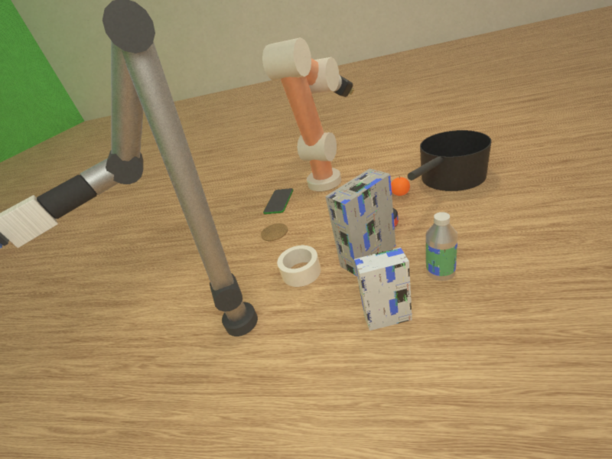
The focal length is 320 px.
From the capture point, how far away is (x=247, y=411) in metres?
0.578

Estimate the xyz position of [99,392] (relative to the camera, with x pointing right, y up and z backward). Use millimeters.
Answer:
(-433, -342, -680)

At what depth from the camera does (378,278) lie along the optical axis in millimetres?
578

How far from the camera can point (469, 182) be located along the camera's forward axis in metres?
0.965

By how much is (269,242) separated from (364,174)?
0.377 meters

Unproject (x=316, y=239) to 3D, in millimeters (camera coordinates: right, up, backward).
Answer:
(30, -28, -946)

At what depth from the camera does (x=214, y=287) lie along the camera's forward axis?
2.145 feet

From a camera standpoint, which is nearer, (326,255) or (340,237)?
(340,237)

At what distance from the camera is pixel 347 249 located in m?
0.752

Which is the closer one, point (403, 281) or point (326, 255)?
point (403, 281)

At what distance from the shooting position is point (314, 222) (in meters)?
1.017

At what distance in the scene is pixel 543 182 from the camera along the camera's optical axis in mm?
926

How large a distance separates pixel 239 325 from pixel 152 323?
0.269 metres

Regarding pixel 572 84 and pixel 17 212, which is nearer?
pixel 17 212

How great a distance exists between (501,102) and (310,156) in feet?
3.263

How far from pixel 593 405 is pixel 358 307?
395 millimetres

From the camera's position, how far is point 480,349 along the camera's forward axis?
0.575 meters
